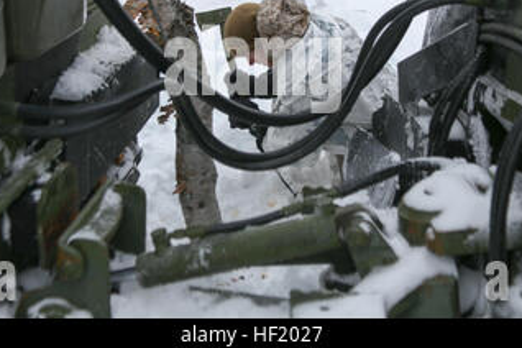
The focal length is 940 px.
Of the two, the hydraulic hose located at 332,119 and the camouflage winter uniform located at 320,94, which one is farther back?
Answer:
the camouflage winter uniform
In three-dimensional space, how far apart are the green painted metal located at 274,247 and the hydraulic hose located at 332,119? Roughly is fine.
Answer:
0.4 meters
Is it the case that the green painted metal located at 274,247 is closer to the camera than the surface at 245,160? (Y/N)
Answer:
Y
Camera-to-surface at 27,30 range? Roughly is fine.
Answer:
2.0 meters
